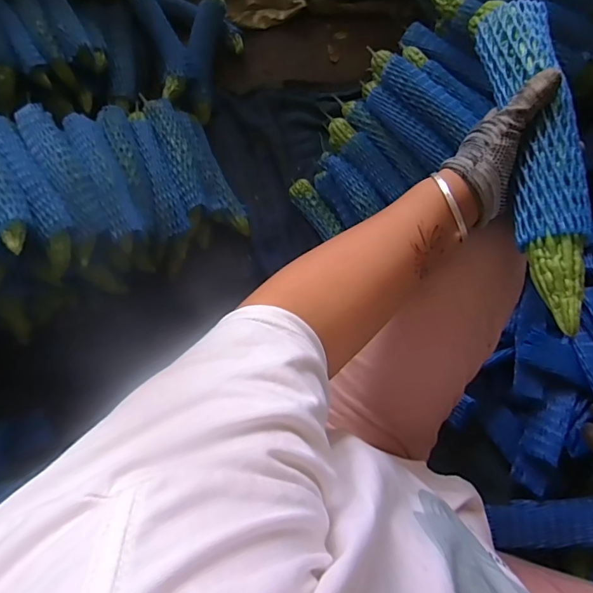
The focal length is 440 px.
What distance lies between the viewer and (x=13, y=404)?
760 millimetres

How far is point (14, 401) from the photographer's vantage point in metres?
0.761

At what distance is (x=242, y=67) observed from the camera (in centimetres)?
95.2

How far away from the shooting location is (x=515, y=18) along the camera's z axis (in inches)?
14.62

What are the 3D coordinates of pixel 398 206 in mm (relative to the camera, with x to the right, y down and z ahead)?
(80, -72, 336)

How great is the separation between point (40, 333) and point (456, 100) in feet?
2.576

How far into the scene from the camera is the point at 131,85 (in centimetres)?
85.6

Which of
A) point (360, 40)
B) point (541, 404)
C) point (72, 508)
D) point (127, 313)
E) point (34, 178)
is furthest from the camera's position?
point (360, 40)

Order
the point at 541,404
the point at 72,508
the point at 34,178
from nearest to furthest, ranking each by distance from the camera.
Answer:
the point at 72,508 < the point at 34,178 < the point at 541,404

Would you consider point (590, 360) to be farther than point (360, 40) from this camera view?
No

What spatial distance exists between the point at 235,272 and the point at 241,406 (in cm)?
64.6

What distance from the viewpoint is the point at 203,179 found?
30.41 inches

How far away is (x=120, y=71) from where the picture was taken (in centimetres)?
84.2

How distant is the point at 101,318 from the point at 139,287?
8.4 centimetres

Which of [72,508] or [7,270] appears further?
[7,270]

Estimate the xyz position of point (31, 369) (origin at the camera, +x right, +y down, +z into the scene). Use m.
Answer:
(-0.436, 0.112, 0.767)

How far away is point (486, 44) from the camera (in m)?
0.392

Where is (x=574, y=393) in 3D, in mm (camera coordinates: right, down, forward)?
(432, 144, 691)

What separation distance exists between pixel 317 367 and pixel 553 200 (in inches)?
8.99

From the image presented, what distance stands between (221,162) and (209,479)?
0.794 metres

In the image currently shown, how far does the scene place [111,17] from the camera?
85.9 cm

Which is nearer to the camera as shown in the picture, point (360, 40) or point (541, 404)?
point (541, 404)

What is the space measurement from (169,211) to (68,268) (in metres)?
0.174
